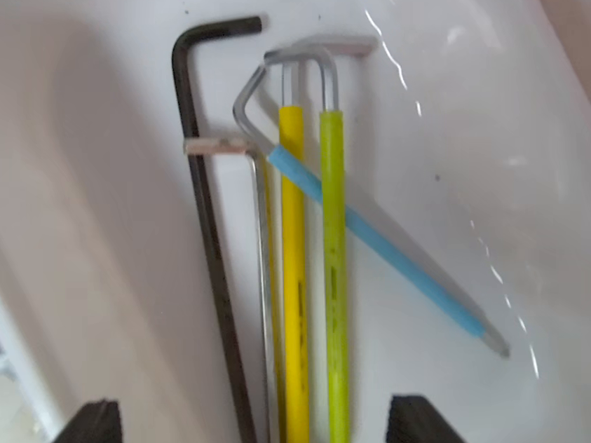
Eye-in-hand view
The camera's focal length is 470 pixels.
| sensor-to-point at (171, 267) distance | 18 centimetres. |
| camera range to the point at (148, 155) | 18 centimetres. |
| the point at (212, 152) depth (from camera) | 18 centimetres. |
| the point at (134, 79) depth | 17 centimetres. |
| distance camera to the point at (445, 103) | 19 centimetres. |
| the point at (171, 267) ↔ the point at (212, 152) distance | 4 centimetres. |
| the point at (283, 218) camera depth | 18 centimetres. |
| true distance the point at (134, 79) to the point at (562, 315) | 18 centimetres. |
